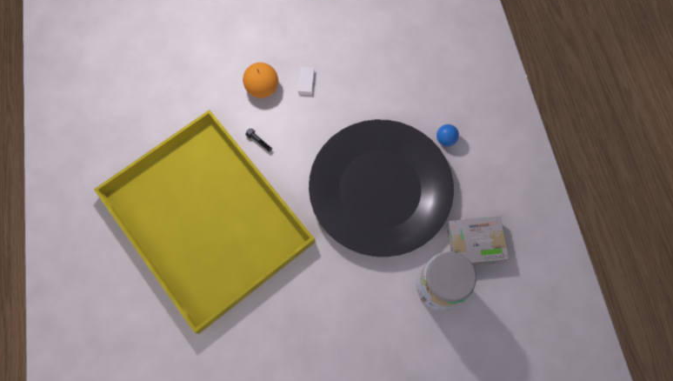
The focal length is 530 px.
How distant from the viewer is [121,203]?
92.2cm

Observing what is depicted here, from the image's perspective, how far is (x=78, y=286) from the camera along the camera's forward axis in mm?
881

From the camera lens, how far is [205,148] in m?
0.952

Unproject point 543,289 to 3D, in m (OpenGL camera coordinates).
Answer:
(0.339, -0.162, -0.871)

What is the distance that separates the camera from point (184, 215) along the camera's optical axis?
2.998ft

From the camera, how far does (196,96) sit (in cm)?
98.8

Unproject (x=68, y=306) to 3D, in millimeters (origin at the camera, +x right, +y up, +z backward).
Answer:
(-436, -189, -871)

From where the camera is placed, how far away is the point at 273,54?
1.015 metres

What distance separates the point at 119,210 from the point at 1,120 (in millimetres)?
1185

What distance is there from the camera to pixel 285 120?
971mm

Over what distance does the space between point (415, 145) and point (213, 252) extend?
0.393 metres

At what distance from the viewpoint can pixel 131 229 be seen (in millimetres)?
907

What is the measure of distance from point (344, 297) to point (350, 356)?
0.091 meters

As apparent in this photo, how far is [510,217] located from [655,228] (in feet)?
3.362

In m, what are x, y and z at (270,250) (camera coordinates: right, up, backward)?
(-0.110, -0.100, -0.893)

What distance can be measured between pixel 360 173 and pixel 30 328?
0.593m

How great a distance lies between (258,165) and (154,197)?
0.187 meters

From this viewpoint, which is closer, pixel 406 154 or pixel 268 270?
pixel 268 270

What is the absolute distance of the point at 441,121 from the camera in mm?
968
